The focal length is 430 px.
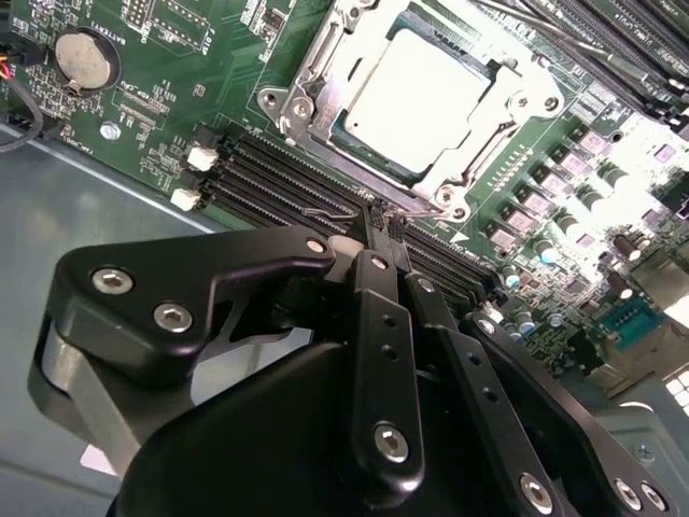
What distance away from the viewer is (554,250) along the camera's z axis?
19.0 cm

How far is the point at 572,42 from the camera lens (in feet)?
0.49

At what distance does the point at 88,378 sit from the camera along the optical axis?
0.229 ft

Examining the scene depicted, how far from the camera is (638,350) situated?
0.21 metres

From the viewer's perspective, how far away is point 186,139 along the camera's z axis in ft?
0.58

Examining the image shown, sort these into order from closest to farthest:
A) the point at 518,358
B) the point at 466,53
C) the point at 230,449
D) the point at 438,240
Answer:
the point at 230,449 → the point at 518,358 → the point at 466,53 → the point at 438,240

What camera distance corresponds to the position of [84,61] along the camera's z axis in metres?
0.16

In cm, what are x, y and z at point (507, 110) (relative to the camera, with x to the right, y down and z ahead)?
(6.3, -5.5, 16.2)

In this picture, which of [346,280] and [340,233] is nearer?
[346,280]

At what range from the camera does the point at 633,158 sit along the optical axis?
0.17 m

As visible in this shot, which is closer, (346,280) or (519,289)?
(346,280)

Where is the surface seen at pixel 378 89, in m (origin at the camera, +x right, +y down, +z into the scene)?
(0.013, -0.061, 0.157)

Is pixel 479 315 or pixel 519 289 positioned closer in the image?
pixel 479 315

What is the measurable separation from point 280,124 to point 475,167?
8.0 centimetres

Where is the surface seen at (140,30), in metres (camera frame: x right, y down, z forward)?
(-0.075, -0.083, 0.156)

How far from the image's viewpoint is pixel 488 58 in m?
0.15

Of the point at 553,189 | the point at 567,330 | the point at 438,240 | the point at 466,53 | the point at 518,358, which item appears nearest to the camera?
the point at 518,358

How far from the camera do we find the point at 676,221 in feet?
0.62

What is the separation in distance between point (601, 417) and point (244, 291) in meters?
0.18

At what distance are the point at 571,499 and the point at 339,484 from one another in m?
0.05

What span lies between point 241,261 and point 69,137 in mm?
137

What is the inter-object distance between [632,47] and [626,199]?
0.06 m

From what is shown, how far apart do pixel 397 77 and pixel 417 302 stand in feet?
0.28
